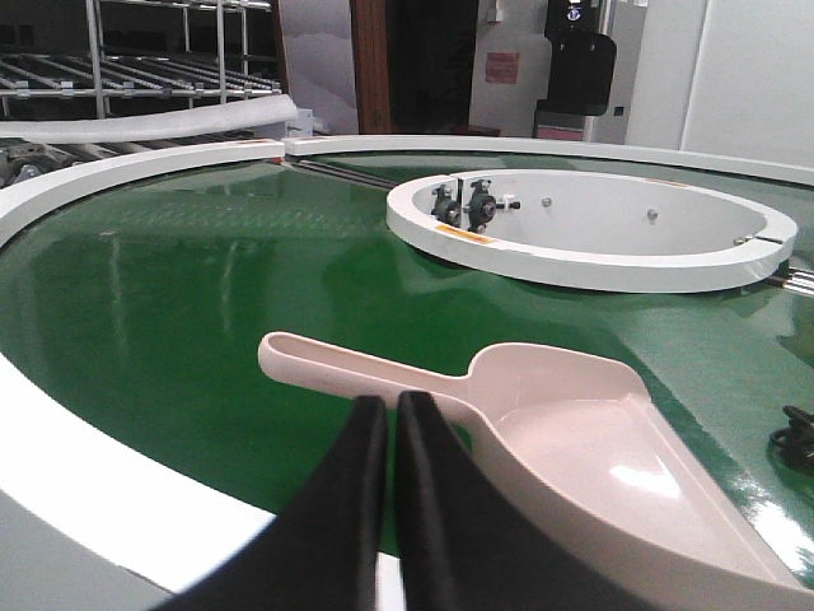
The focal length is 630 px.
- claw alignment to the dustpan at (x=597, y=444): Right: 14.5 centimeters, down: 19.0 centimeters.
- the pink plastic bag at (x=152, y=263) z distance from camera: Not in frame.
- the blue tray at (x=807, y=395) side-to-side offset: Not found.
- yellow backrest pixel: Not in frame.
